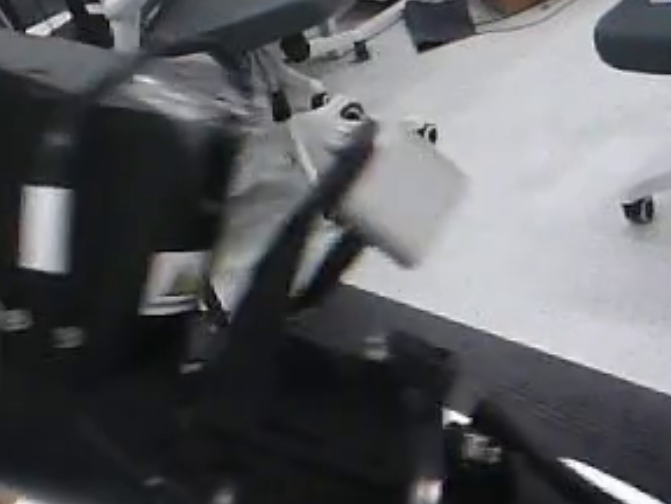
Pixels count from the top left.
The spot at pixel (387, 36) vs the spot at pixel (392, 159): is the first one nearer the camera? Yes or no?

No.

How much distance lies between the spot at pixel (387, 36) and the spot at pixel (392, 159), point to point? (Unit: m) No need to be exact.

3.5 metres.

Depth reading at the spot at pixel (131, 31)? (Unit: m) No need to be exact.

2.6 metres.

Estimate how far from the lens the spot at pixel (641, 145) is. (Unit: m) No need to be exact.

2.5 metres.

